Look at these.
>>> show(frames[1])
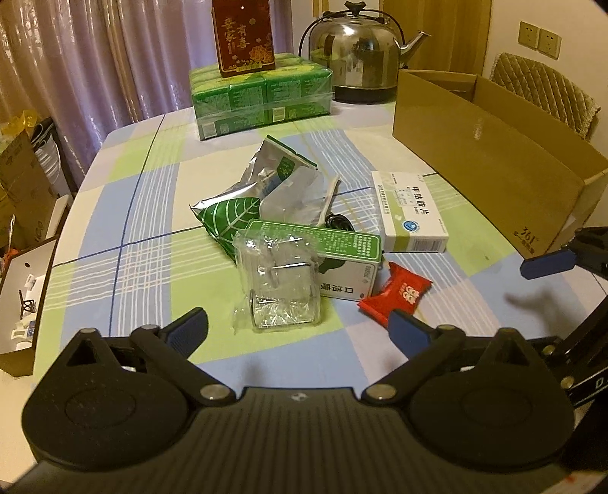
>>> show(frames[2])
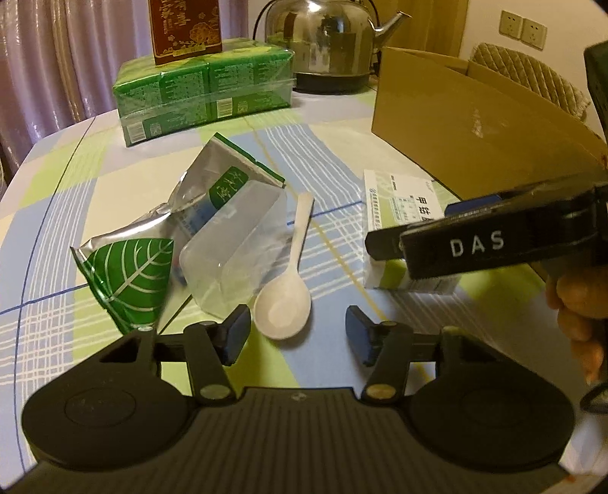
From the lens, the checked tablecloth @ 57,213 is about 9.4 in away.
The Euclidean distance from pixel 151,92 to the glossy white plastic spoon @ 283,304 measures 12.5 in.
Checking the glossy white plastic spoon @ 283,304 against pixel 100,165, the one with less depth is the glossy white plastic spoon @ 283,304.
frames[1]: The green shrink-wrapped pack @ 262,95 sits 17.8 in from the camera.
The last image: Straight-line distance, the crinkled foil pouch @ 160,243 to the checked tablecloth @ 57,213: 8.2 in.
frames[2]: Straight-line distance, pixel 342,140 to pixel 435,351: 12.2 in.
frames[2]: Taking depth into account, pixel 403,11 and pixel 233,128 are 24.9 in apart.
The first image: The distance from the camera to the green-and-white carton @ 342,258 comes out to 8.5 in.
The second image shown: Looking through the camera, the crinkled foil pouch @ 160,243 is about 6.4 in away.
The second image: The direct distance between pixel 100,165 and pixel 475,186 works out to 17.8 in.
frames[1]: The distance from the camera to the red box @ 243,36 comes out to 16.0 in.
